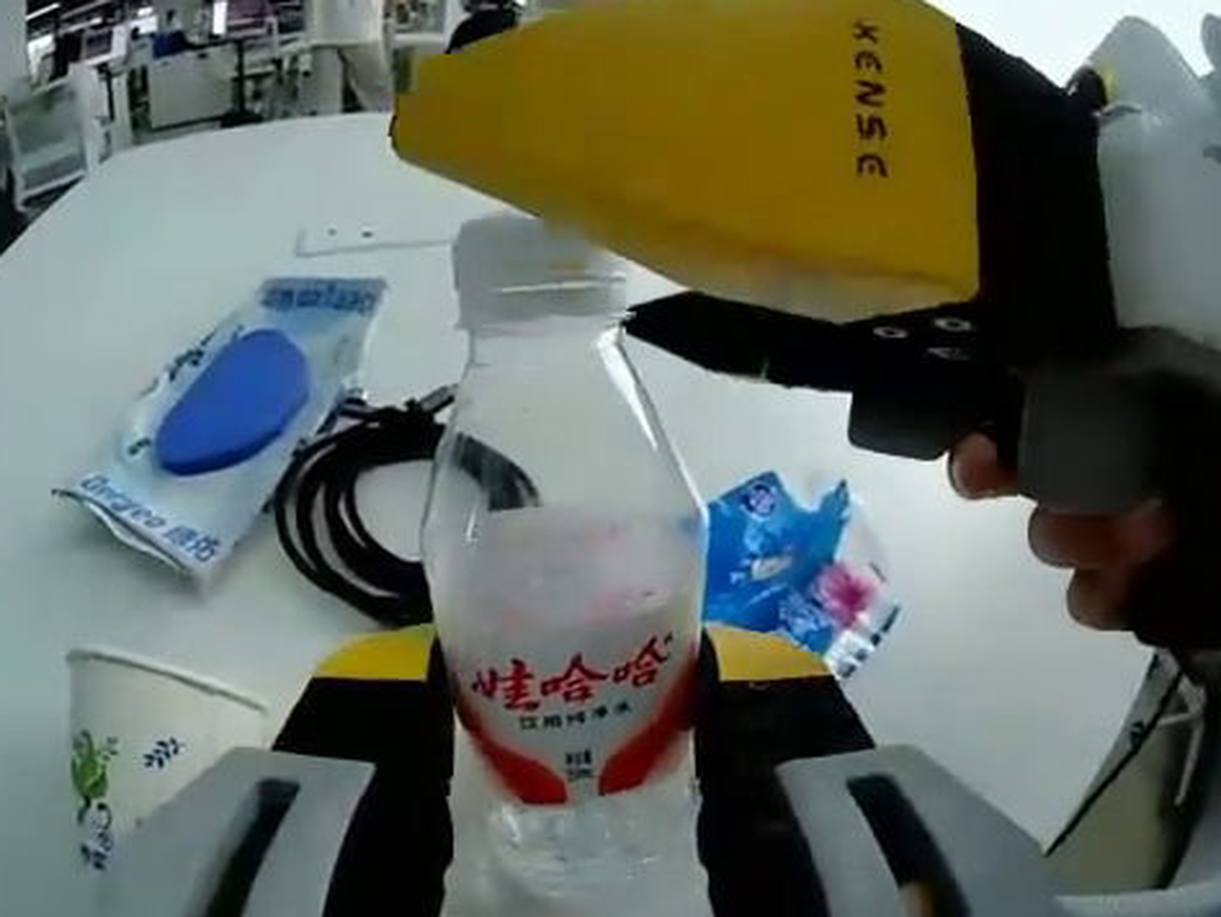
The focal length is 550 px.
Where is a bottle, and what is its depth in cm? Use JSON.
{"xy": [562, 524], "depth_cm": 9.0}
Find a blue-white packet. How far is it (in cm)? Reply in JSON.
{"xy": [189, 524], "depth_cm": 20.0}
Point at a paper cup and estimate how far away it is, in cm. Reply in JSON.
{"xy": [150, 719], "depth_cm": 9.5}
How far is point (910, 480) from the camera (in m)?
0.294
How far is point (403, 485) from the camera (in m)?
0.247
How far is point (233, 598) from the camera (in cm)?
18.7
